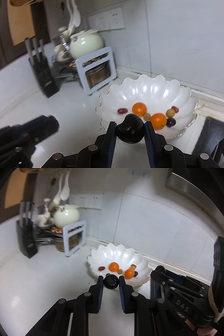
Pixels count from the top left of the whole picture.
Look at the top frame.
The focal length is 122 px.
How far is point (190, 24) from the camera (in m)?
0.28
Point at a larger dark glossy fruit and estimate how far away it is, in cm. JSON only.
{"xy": [130, 130], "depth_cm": 10.6}
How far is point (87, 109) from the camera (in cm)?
43.4
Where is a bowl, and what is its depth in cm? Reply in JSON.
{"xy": [148, 86], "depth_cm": 43.7}
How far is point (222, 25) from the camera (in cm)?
21.8
